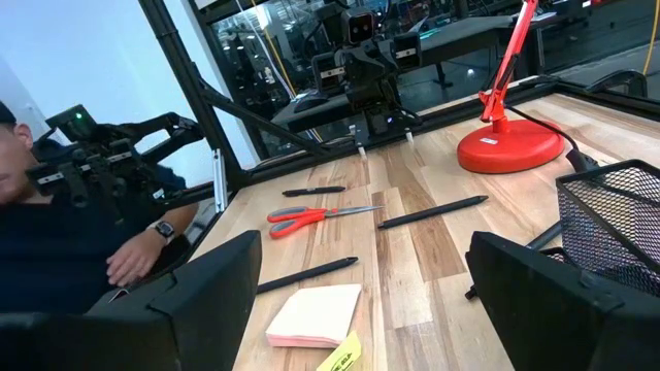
The left/right gap between the gripper fingers and the scissors measures 82mm to the left.
Along the camera's viewing axis, the scissors is 544mm out.
